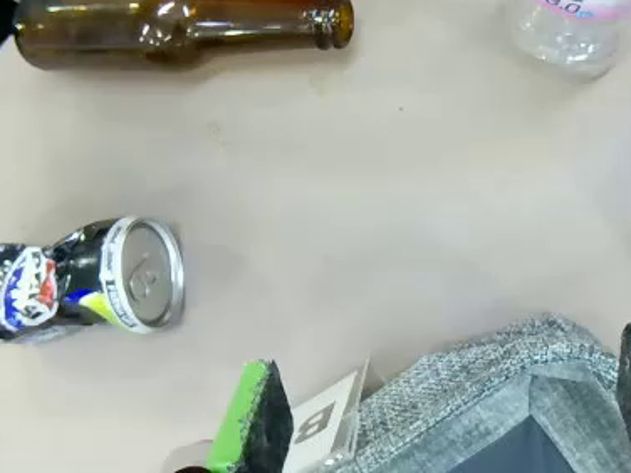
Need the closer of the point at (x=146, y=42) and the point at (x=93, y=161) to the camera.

The point at (x=146, y=42).

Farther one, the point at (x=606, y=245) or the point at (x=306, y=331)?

The point at (x=306, y=331).

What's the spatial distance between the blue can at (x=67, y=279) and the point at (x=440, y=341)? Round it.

17 centimetres.

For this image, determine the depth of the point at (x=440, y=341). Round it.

25 centimetres.

